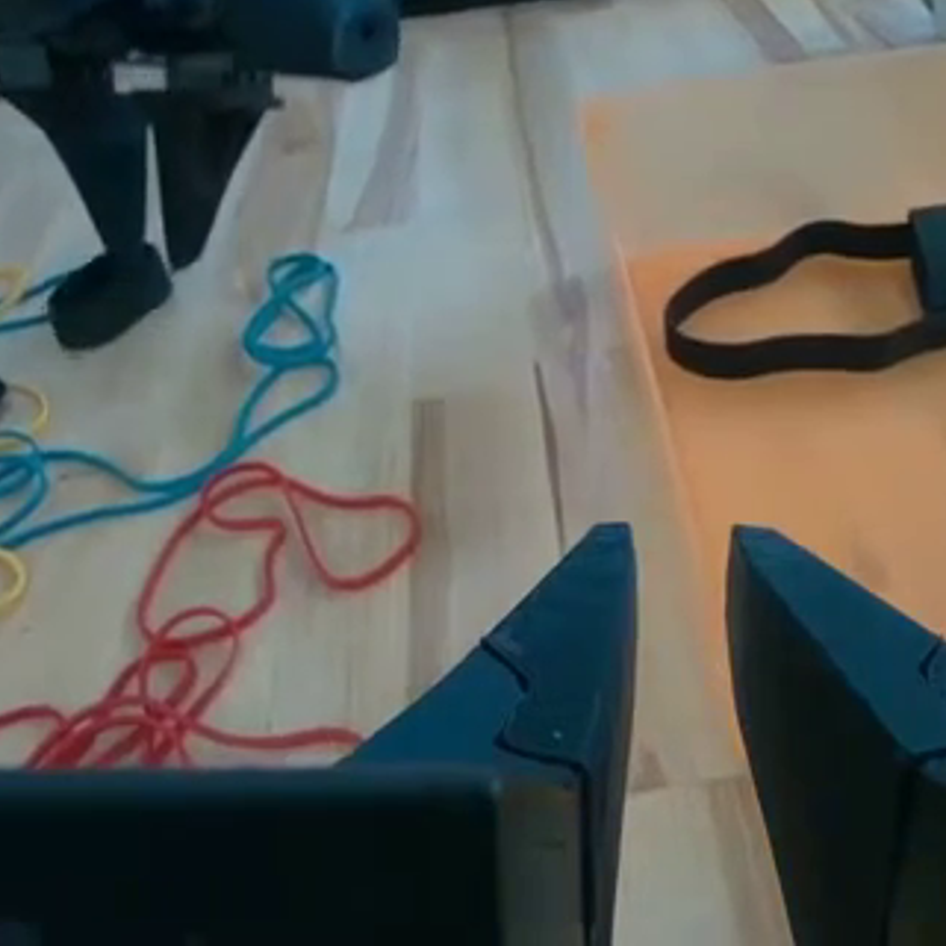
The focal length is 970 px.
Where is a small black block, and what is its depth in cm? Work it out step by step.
Pixel: (116, 287)
Endpoints: (56, 332), (159, 259)
Size in the image = √((159 − 56)² + (332 − 259)²) = 126 px
Real size ≈ 5.0 cm
Distance from the camera = focal length × real size / size in the image = 970 × 5.0 / 126 = 38.5 cm
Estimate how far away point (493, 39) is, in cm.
60.8
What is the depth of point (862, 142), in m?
0.385
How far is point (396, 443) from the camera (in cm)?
32.1
